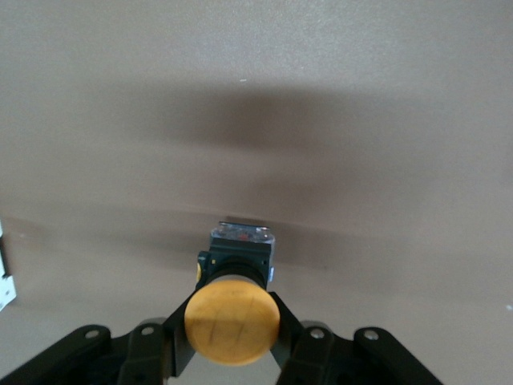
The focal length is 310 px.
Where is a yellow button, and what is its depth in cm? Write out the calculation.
Location: (232, 316)
Edge pixels: (185, 322), (279, 322)
Apparent size = 279 − 185 = 94 px
Actual size ≈ 3.8 cm
Distance = focal length × actual size ÷ apparent size = 310 × 3.8 ÷ 94 = 12.5 cm
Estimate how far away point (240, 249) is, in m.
0.159
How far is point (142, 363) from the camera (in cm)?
9.2
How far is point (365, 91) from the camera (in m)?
0.171
